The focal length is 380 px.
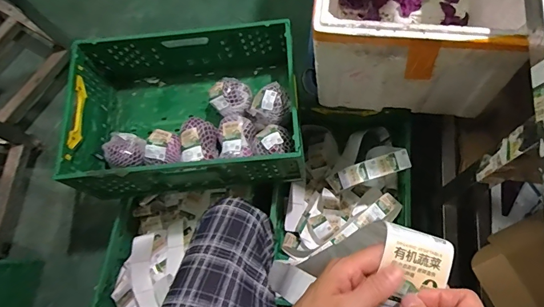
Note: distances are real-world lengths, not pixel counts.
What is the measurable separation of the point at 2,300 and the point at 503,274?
53.92 inches

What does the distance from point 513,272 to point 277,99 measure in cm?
71.1

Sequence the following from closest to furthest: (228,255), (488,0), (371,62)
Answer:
1. (228,255)
2. (371,62)
3. (488,0)

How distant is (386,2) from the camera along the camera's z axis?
1.079 m

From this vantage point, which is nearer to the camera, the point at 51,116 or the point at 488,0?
the point at 488,0

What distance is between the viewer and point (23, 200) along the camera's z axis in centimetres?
143.0

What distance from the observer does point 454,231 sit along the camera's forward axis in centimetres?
103.0

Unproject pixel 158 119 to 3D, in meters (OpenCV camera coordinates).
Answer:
(-0.348, -0.106, 1.240)

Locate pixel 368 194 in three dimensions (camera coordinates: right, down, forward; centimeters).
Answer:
(31.5, 13.1, 120.7)

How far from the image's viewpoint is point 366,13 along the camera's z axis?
3.564ft

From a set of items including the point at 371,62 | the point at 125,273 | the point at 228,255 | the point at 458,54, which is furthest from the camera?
the point at 125,273

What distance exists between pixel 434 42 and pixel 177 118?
0.808 metres

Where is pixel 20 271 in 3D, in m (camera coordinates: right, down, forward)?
(-0.756, 0.357, 1.247)

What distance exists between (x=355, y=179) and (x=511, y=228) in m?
0.423

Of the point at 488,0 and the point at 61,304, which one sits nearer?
the point at 488,0

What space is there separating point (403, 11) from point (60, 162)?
0.989 meters

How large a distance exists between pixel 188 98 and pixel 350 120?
53.5 cm

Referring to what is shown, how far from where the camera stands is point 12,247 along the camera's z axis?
1.401m

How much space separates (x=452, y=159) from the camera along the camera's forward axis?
3.563 feet

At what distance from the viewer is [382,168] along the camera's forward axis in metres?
1.067

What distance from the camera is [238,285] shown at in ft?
1.873

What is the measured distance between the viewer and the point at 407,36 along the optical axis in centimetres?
70.8

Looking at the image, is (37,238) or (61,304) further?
(37,238)
